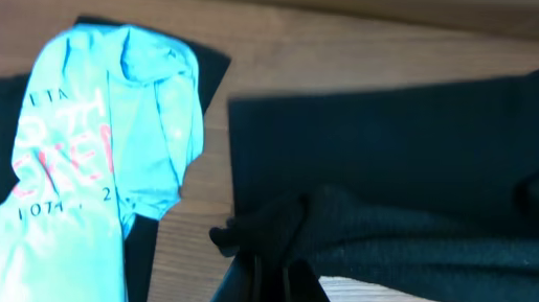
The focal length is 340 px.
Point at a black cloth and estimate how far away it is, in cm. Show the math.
Position in the image: (425, 188)
Opposite edges: (409, 89), (409, 292)
Size in the image = 292 − 89 = 203 px
Actual size ≈ 23.3 cm
Distance from the camera = focal length × actual size ÷ size in the image = 340 × 23.3 ÷ 203 = 39.0 cm
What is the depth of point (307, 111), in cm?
41.3
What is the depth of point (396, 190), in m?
0.388
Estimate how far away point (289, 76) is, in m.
0.423
